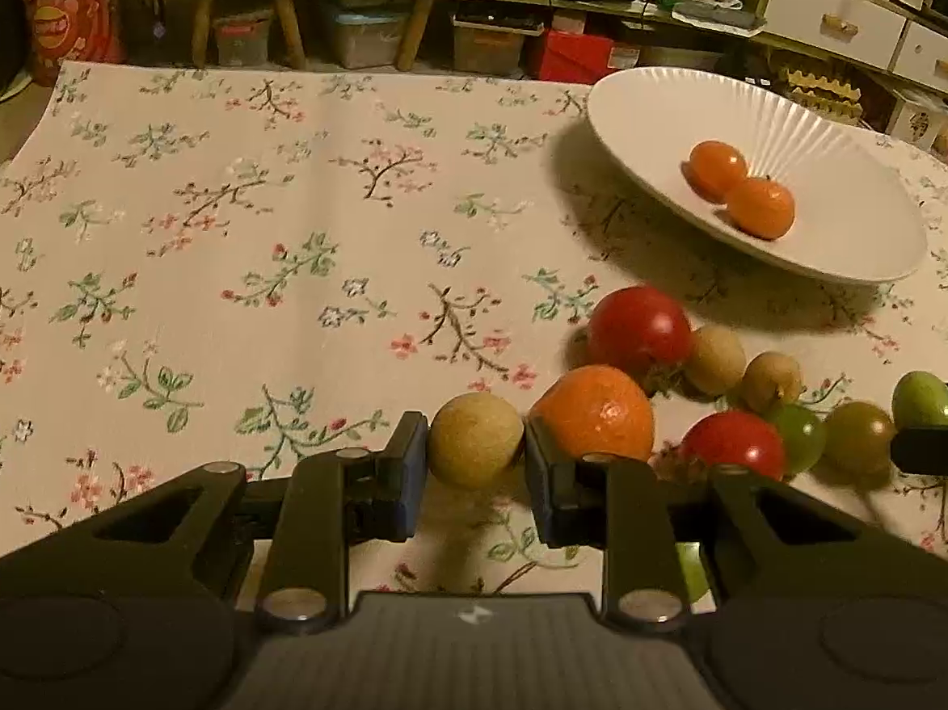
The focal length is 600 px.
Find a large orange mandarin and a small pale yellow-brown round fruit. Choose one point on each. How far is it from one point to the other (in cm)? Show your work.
Large orange mandarin: at (593, 410), depth ≈ 15.3 cm
Small pale yellow-brown round fruit: at (476, 432), depth ≈ 14.1 cm
Offset across the image ≈ 3.1 cm
Depth offset = 15.3 - 14.1 = 1.2 cm
Distance = √(offset across the image² + depth offset²) = √(3.1² + 1.2²) = 3.3 cm
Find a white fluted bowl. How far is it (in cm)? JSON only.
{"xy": [857, 228], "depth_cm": 29.8}
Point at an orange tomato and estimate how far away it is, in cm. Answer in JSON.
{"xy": [764, 210], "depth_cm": 27.9}
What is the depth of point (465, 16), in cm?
113.8
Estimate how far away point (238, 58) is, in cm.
113.9
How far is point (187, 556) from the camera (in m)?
0.063
